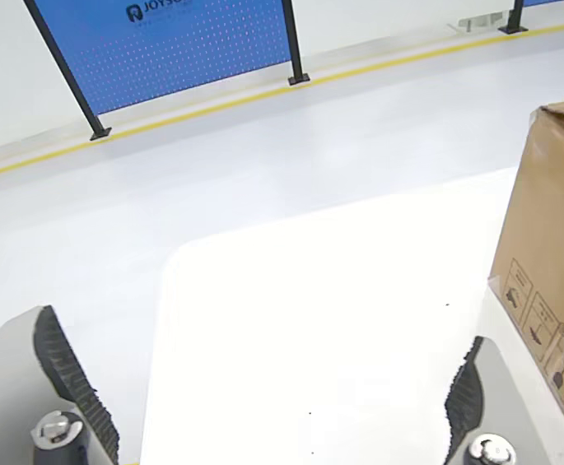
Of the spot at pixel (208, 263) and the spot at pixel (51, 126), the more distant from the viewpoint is the spot at pixel (51, 126).
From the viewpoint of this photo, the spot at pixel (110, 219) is 206 cm away.
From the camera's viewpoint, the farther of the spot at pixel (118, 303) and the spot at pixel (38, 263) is the spot at pixel (38, 263).
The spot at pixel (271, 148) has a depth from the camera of 224 cm.
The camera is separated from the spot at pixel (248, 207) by 186 cm.
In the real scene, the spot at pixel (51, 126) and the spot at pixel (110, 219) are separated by 138 cm, point to point.
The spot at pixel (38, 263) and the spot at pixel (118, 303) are 65 cm apart.
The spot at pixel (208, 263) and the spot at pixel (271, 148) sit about 184 cm from each other.
